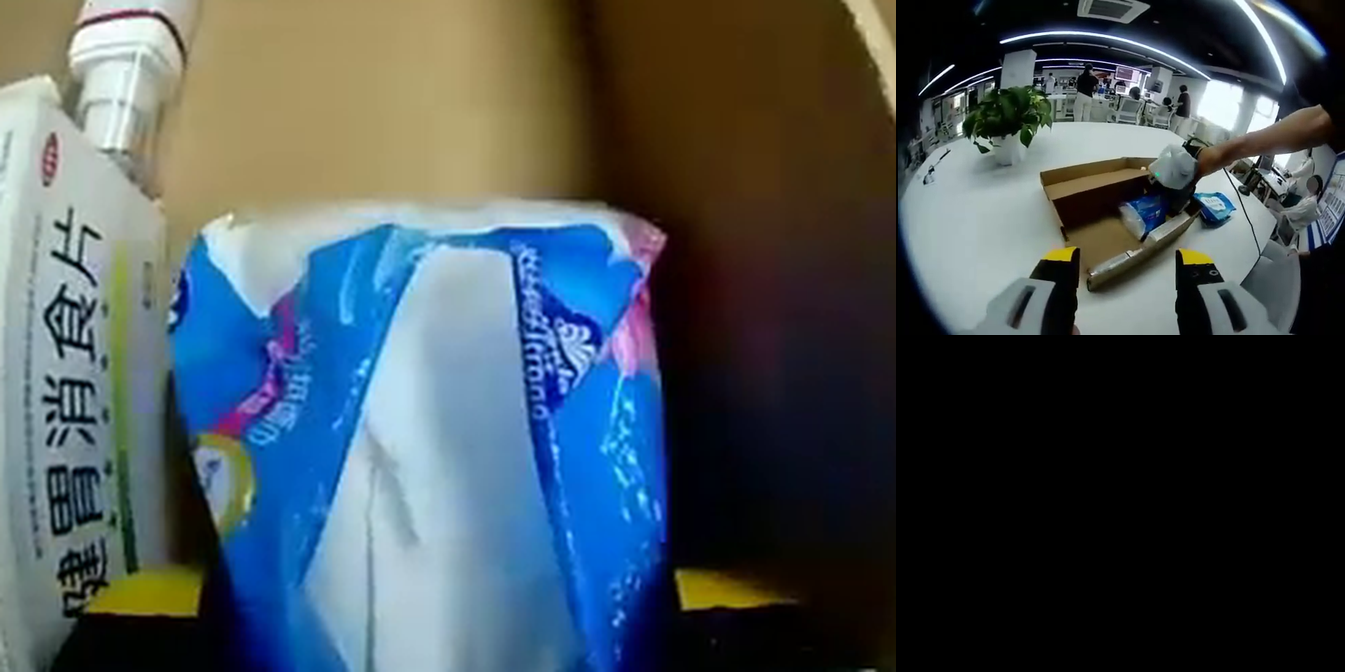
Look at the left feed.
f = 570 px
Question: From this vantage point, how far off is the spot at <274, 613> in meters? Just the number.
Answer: 0.072

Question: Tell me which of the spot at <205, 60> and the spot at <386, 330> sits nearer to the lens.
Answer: spot at <386, 330>

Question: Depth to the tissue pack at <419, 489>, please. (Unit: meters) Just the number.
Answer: 0.077

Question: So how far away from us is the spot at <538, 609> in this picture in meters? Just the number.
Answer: 0.075

